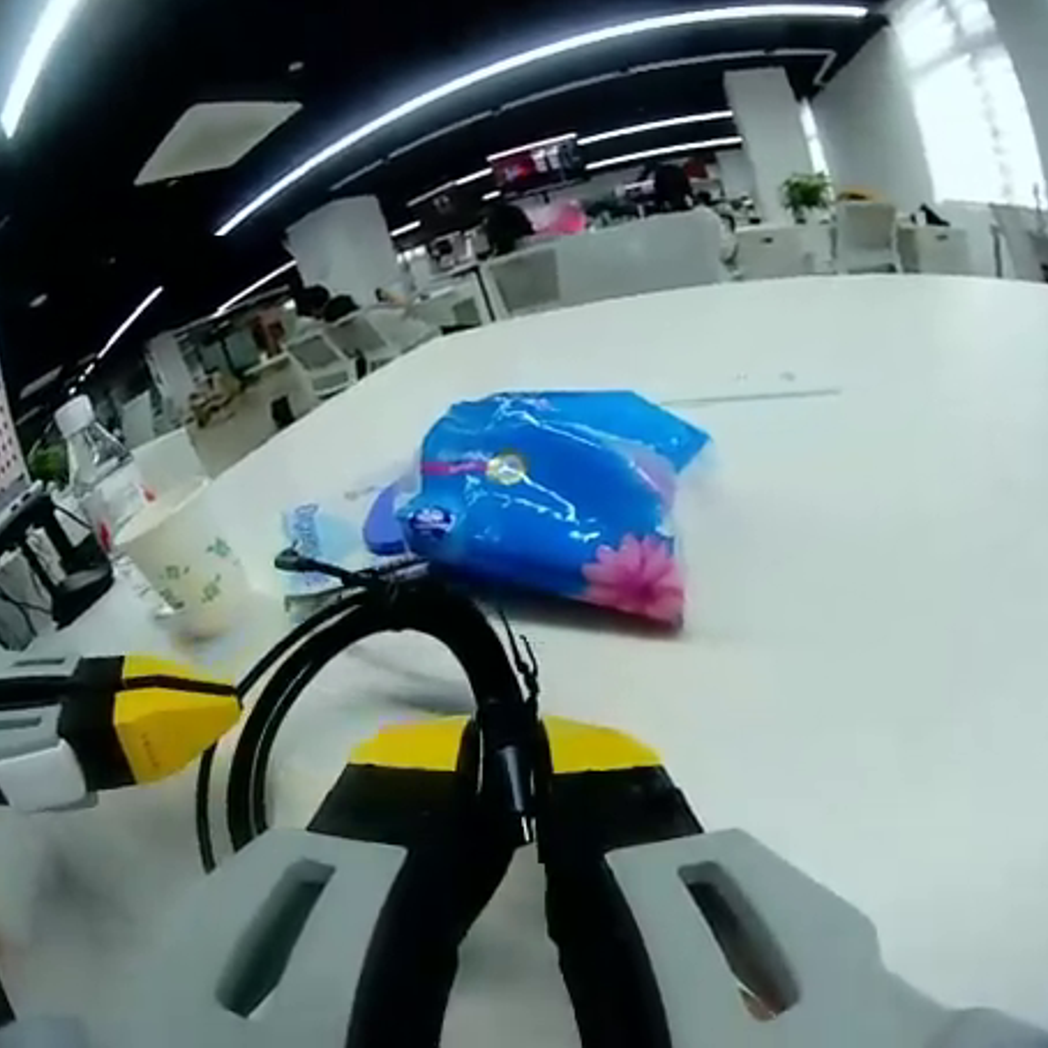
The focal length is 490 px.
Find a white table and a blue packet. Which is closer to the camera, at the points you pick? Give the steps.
White table: at (915, 539), depth ~ 15.9 cm
Blue packet: at (559, 495), depth ~ 19.3 cm
Depths: 15.9 < 19.3
Closer to the camera: white table
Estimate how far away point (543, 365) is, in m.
0.572
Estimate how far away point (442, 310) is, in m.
3.630
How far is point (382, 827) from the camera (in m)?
0.062
